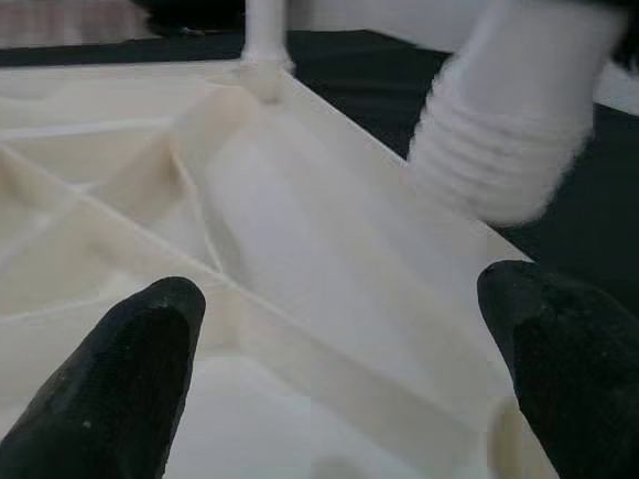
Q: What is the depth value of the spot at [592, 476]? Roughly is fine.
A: 65 mm
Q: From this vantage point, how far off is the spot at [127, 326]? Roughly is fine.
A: 74 mm
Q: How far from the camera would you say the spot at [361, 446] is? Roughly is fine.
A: 162 mm
